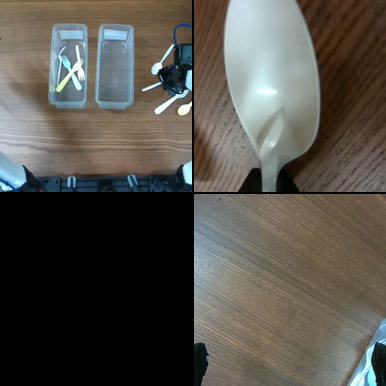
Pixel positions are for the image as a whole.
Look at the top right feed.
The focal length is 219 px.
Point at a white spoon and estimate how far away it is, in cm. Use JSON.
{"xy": [271, 79], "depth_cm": 7.8}
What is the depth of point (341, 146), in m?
0.082
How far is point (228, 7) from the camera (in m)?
0.076
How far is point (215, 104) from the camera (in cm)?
9.3
